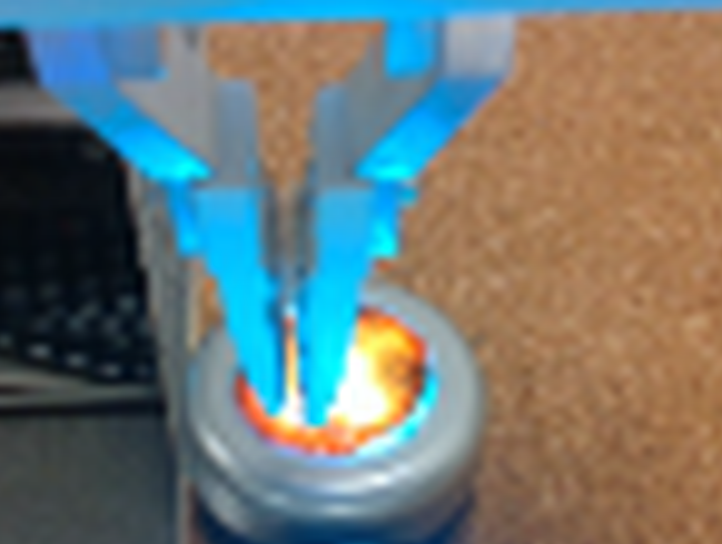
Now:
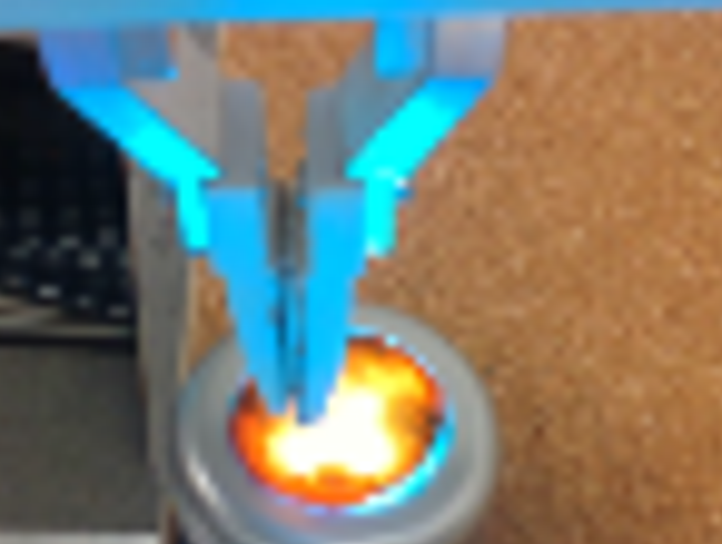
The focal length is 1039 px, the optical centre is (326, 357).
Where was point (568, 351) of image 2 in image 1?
[550, 316]
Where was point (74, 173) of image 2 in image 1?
[90, 243]
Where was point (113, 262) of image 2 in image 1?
[135, 327]
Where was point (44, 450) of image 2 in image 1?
[81, 515]
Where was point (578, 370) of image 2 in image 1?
[560, 332]
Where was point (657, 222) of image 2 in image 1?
[627, 195]
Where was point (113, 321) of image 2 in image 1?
[137, 380]
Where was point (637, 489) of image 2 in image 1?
[625, 433]
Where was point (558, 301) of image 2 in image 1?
[539, 273]
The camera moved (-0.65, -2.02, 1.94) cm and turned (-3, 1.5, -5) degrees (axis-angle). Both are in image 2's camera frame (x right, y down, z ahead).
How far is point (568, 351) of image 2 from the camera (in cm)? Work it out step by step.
In image 1: (550, 316)
Lens distortion: small
Corrected for the turn = (550, 316) rotated by (3, -1.5, 5) degrees = (527, 280)
Disparity in y = 280 - 351 = -71 px
Pixels from centre = 280 - 357 = -77 px
Depth = (focal length * move down - pixels from centre * move ahead) / disparity = (1039 * (-2.02) - (-77) * 1.94) / (-71) = (-2098.78 - (-149.38)) / (-71) = -1949.4 / (-71) = 27.5 cm
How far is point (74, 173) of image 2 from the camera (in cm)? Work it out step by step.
In image 1: (90, 243)
Lens distortion: small
Corrected for the turn = (90, 243) rotated by (3, -1.5, 5) degrees = (73, 165)
Disparity in y = 165 - 173 = -8 px, too small to triangulate
Depth: about 213.9 cm
